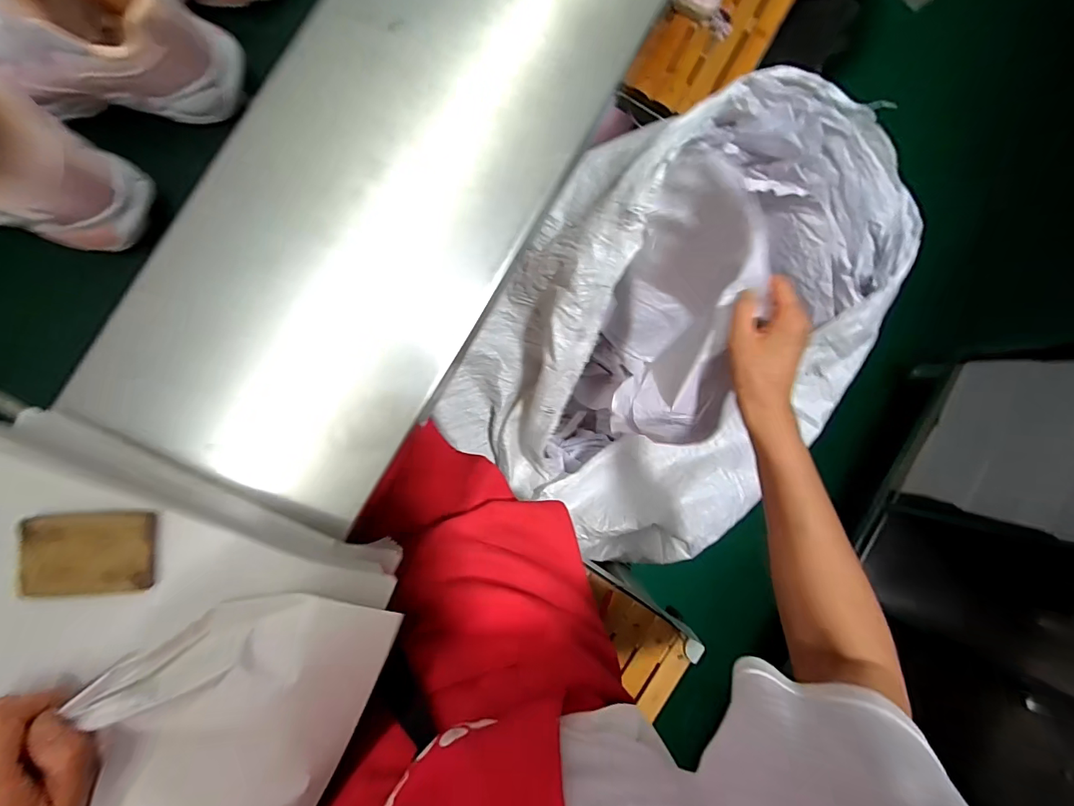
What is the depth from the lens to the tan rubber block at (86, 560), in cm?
28.4
